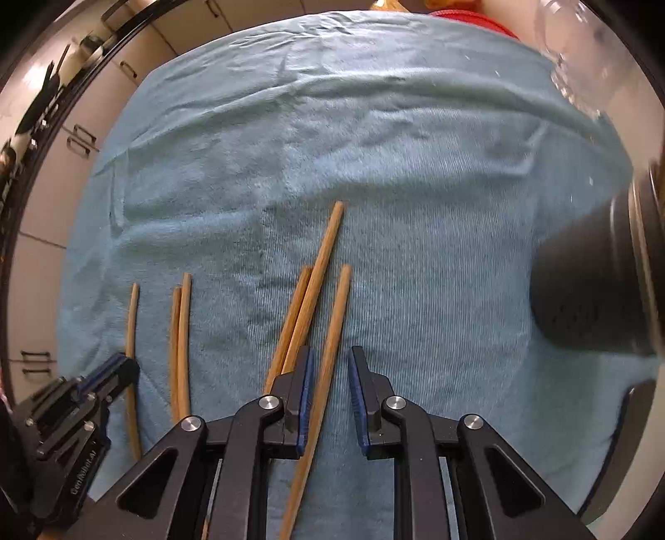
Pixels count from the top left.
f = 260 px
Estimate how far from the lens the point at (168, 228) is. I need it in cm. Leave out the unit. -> 15.6
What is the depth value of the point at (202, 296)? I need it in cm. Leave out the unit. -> 14.4
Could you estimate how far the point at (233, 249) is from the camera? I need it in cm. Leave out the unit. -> 14.4
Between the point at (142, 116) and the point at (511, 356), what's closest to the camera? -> point at (511, 356)
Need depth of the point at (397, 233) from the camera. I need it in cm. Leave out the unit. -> 13.0
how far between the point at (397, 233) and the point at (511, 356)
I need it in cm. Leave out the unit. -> 9.5
